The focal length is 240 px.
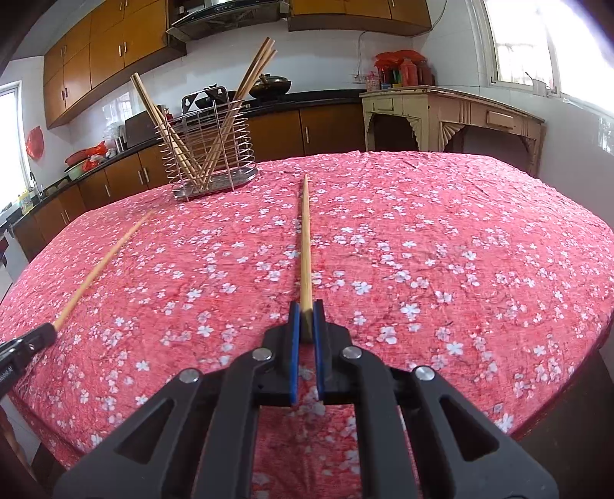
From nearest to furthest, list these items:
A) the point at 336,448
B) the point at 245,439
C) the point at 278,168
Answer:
the point at 245,439
the point at 336,448
the point at 278,168

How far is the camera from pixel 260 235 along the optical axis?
0.685 feet

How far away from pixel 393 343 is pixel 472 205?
212mm

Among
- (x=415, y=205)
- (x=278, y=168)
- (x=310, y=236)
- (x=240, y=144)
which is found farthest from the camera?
(x=278, y=168)

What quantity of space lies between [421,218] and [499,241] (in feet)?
0.270

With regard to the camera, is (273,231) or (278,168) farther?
(278,168)

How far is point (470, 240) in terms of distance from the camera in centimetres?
16.8

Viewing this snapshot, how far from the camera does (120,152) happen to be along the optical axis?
152.9cm

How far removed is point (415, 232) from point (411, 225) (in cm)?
1.2

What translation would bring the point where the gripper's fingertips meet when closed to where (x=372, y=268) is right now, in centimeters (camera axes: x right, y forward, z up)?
(4.4, 2.7, 2.4)

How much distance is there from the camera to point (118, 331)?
0.122m

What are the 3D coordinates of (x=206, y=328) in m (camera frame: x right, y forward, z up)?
(-0.060, 0.126, -0.046)

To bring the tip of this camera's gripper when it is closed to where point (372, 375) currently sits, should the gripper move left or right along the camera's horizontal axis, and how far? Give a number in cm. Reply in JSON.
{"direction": "right", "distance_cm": 2.0}

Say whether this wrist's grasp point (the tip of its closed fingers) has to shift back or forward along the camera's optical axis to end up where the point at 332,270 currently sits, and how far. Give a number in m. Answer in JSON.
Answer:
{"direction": "forward", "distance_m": 0.031}

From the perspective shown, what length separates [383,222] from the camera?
204 mm

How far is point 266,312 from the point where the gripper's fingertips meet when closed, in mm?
25

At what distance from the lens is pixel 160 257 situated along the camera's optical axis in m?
0.198

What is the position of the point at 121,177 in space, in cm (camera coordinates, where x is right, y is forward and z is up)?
(-134.8, 126.7, 53.3)

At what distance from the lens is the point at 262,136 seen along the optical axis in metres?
1.303

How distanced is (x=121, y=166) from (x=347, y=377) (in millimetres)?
1881

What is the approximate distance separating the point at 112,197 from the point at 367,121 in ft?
6.220

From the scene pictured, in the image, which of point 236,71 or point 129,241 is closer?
point 129,241

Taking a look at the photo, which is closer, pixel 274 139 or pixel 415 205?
pixel 415 205

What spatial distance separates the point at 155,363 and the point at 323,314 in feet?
0.336

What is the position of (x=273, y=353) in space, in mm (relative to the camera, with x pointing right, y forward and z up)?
(-12, 78, -37)

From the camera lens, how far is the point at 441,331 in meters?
0.108

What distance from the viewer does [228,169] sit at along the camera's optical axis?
0.311 meters
